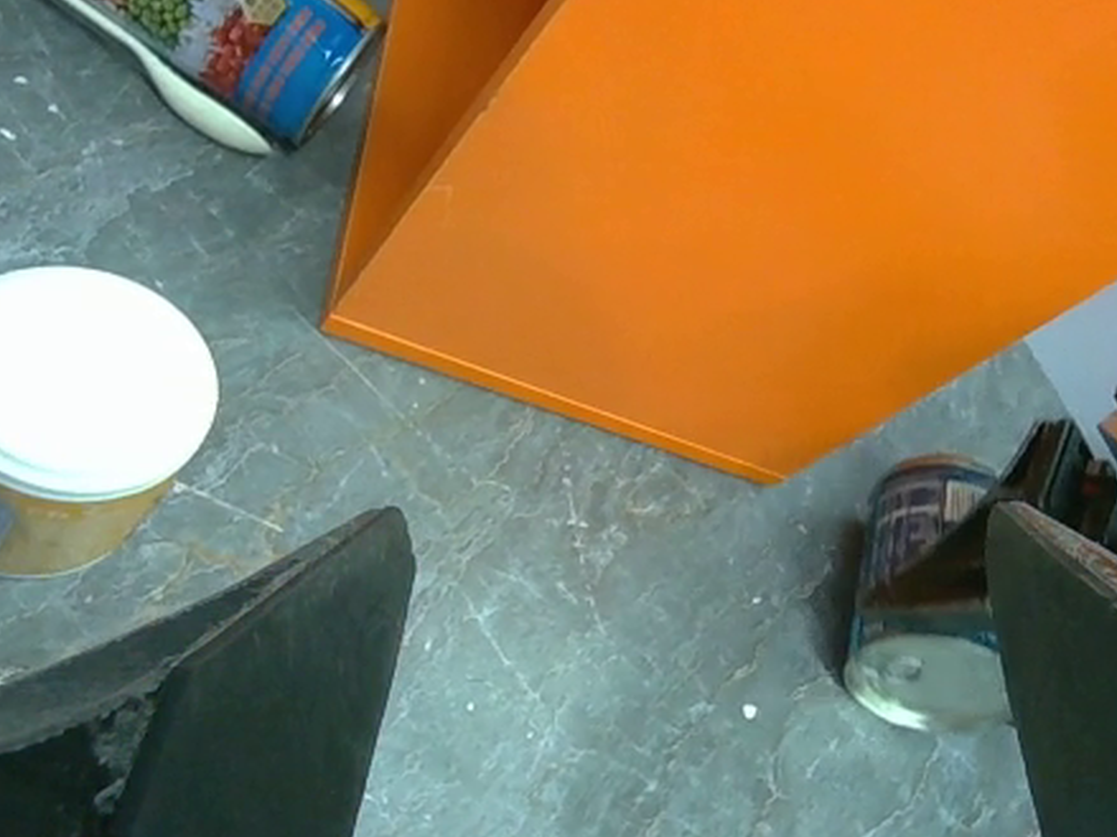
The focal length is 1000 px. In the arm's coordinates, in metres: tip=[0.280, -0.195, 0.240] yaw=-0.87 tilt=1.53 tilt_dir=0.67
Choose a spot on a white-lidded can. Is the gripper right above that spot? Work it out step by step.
White-lidded can: at (67, 403)
Where the gripper would land: (241, 825)
Offset right in the image ≈ -0.086 m
Offset up in the image ≈ 0.075 m
Image right, in the arm's axes = (cos(yaw), sin(yaw)) = (cos(-0.87), sin(-0.87)) = (0.645, -0.764)
Image up, in the arm's axes = (-sin(yaw), cos(yaw)) = (0.764, 0.645)
Move = offset right · image right + offset up · image up = -0.086 · (0.645, -0.764) + 0.075 · (0.764, 0.645) = (0.002, 0.114) m
Goal = tip + move = (0.280, -0.195) + (0.002, 0.114) = (0.282, -0.081) m
Distance to move = √(0.002² + 0.114²) = 0.114 m
Lined up (within 0.02 m)? 0.114 ≥ 0.02, so no
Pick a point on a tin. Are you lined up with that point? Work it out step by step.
Tin: at (922, 665)
Where the gripper would land: (241, 825)
Offset right in the image ≈ 0.273 m
Offset up in the image ≈ 0.100 m
Image right, in the arm's axes = (cos(yaw), sin(yaw)) = (cos(-0.87), sin(-0.87)) = (0.645, -0.764)
Image up, in the arm's axes = (-sin(yaw), cos(yaw)) = (0.764, 0.645)
Move = offset right · image right + offset up · image up = 0.273 · (0.645, -0.764) + 0.100 · (0.764, 0.645) = (0.252, -0.144) m
Goal = tip + move = (0.280, -0.195) + (0.252, -0.144) = (0.532, -0.339) m
Distance to move = √(0.252² + (-0.144)²) = 0.290 m
Lined up (within 0.02 m)? 0.290 ≥ 0.02, so no
